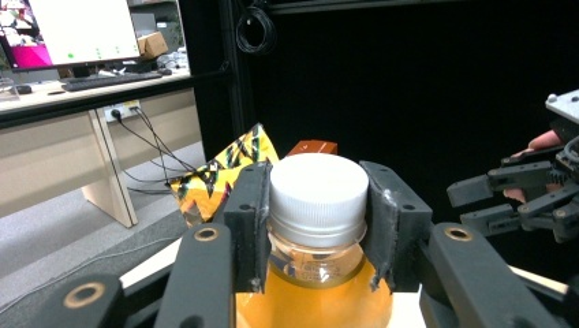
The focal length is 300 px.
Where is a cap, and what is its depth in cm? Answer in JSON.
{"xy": [318, 190], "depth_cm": 8.3}
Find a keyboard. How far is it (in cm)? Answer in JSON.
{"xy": [99, 81], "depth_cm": 148.9}
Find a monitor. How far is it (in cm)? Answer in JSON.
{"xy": [59, 33], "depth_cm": 143.5}
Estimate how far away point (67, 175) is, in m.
1.325
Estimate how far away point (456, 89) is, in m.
0.924
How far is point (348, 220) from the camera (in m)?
0.082
